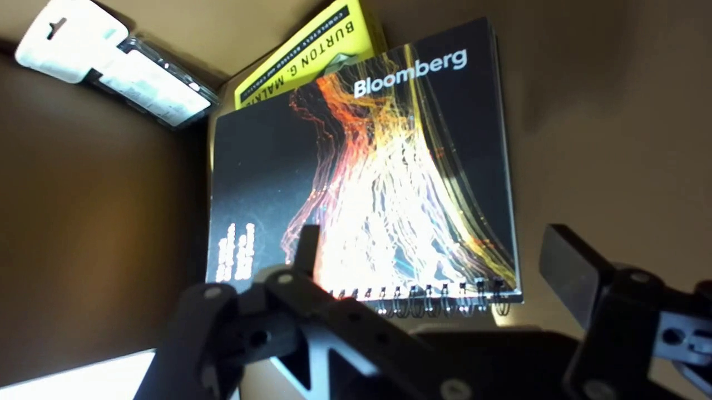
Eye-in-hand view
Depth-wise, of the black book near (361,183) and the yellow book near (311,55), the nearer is the black book.
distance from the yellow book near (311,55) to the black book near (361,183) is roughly 12.0 centimetres
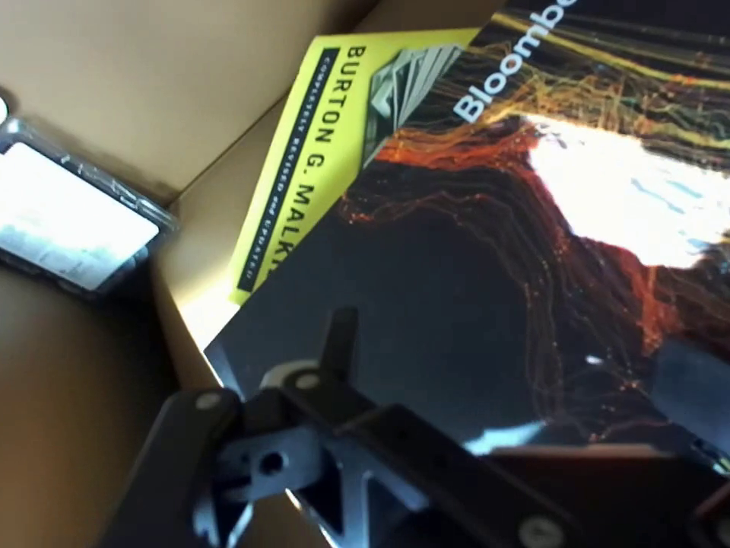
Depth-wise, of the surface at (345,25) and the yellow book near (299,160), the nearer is the yellow book near (299,160).
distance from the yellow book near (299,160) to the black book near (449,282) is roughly 10.7 centimetres
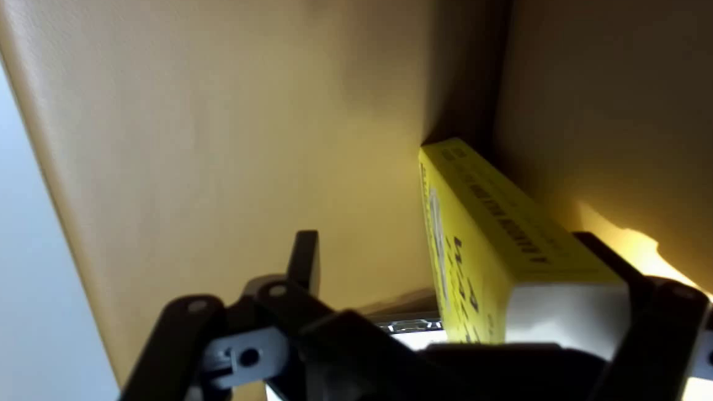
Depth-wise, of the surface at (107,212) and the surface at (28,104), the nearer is the surface at (28,104).
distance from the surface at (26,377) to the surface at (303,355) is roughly 208.3 centimetres
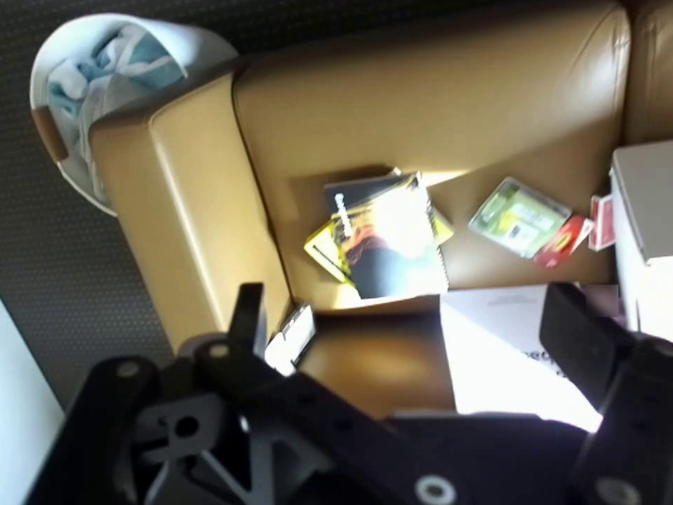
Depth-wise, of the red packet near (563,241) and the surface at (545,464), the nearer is the surface at (545,464).
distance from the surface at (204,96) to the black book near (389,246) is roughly 36.3 centimetres
